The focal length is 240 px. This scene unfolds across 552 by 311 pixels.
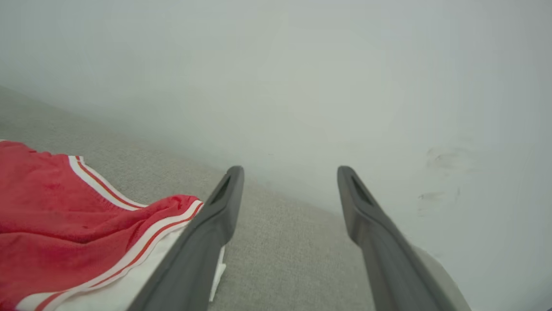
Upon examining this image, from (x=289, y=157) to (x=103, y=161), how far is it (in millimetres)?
338

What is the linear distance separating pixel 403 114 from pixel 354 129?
0.097 m

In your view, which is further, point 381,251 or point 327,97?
point 327,97

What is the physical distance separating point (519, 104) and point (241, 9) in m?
0.547

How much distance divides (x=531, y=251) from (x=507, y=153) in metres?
0.297

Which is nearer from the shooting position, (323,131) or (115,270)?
(115,270)

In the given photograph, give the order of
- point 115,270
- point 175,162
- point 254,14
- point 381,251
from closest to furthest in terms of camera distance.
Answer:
point 381,251, point 115,270, point 175,162, point 254,14

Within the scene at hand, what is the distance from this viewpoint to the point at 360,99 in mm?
455

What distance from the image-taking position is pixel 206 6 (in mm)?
444

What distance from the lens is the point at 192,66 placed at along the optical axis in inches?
19.42

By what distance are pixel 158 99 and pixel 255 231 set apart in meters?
0.412

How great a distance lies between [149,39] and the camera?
1.603 feet

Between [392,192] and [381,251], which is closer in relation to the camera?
[381,251]

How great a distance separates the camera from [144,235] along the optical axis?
0.205 m

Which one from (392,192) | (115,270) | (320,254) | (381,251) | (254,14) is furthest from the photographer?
(392,192)

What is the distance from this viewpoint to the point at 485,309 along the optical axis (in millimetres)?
602

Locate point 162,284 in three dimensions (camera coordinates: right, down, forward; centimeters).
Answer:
(-2.8, 3.2, 5.8)

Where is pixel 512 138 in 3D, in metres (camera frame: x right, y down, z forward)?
(0.467, -0.034, 0.423)

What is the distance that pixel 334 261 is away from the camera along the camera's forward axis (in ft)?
0.918

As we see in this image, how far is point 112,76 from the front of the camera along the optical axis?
21.08 inches

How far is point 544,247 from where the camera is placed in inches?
19.51

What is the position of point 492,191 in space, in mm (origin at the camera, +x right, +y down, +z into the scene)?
(471, 79, 471)

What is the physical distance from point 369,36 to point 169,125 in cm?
46.1
